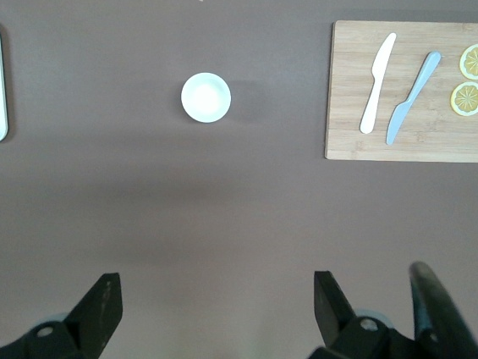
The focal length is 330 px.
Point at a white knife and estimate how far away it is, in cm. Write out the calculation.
Pixel: (382, 57)
Endpoints: (363, 133), (388, 34)
Size in pixels = √((388 − 363)² + (133 − 34)²) = 102 px
Real size ≈ 16.9 cm
Distance from the camera = focal length × real size ÷ size in pixels = 330 × 16.9 ÷ 102 = 54.7 cm
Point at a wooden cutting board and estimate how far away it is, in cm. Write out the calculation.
Pixel: (435, 134)
Endpoints: (416, 160), (419, 22)
Size in pixels = √((419 − 416)² + (160 − 22)²) = 138 px
Real size ≈ 23.5 cm
Distance from the camera = focal length × real size ÷ size in pixels = 330 × 23.5 ÷ 138 = 56.2 cm
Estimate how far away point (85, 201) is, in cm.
62.2
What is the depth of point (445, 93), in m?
0.56
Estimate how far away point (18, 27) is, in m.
0.57
